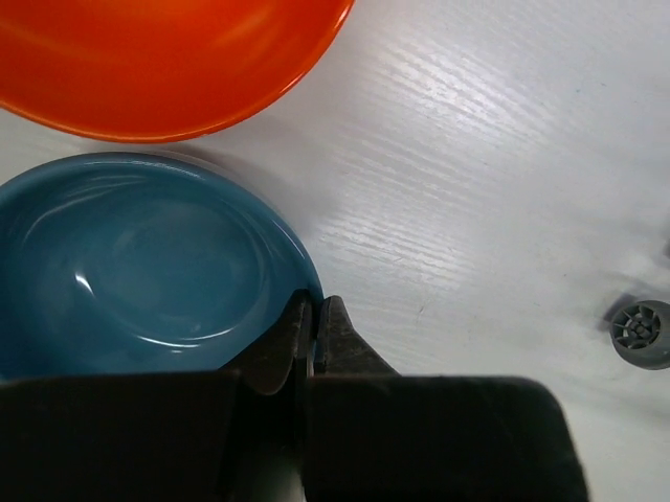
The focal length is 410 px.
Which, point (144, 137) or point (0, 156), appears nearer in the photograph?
point (144, 137)

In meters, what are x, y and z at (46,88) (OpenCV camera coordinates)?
(-0.078, -0.045, 0.109)

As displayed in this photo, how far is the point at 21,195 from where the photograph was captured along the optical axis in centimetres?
13.0

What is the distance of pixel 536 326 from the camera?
0.219 m

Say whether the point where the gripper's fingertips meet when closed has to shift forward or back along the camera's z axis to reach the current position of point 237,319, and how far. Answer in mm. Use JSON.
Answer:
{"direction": "forward", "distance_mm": 30}

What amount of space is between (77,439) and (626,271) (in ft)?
0.816

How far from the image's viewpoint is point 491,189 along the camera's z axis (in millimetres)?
179

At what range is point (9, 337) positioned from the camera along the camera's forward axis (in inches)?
5.98

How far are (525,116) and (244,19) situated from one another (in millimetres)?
114

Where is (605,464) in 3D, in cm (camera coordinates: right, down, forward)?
(19.0, 14.8, 28.7)

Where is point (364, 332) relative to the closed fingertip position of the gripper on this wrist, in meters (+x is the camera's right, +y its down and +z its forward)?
(0.019, 0.021, 0.054)

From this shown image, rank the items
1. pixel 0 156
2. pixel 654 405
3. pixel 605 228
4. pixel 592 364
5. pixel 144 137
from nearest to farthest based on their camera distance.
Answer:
pixel 144 137
pixel 0 156
pixel 605 228
pixel 592 364
pixel 654 405

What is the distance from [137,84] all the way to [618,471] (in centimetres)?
37.6

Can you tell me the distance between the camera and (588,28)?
0.154 metres

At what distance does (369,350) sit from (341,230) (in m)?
0.092

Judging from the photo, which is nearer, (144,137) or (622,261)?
(144,137)

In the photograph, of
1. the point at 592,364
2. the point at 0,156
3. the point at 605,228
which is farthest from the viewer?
the point at 592,364

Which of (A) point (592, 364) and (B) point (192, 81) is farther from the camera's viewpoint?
(A) point (592, 364)

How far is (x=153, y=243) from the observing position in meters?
0.159

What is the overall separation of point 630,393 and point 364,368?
262mm

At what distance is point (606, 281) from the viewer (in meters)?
0.213

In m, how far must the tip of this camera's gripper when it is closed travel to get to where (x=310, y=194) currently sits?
0.046

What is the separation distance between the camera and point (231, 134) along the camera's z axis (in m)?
0.153

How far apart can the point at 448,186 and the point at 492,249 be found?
0.041 meters

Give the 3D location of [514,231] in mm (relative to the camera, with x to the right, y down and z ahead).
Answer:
(82, -12, 191)

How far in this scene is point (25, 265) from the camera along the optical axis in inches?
5.89

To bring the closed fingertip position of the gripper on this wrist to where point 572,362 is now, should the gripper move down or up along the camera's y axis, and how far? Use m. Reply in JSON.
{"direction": "down", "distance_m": 0.045}
